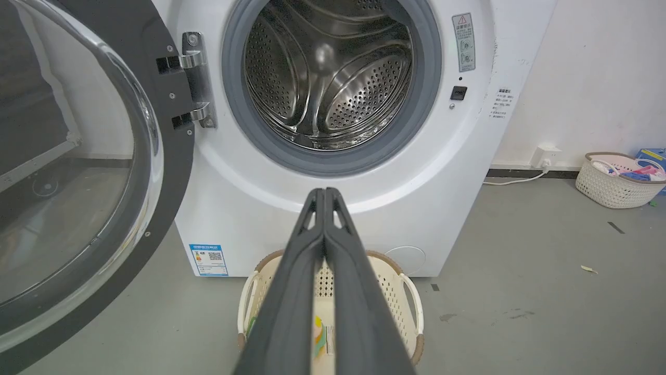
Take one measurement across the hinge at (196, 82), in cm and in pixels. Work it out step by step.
Physical size ≈ 13.9 cm
Edge pixels: (188, 31), (204, 127)
Size in pixels = sqrt((204 - 188)^2 + (127 - 31)^2) = 97 px
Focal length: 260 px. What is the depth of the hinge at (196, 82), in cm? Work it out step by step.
Depth = focal length * physical size / size in pixels = 260 * 13.9 / 97 = 37.3 cm
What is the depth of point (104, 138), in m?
0.276
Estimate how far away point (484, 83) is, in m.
0.391
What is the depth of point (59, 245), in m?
0.270
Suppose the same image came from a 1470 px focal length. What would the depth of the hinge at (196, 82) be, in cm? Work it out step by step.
Depth = focal length * physical size / size in pixels = 1470 * 13.9 / 97 = 210.6 cm
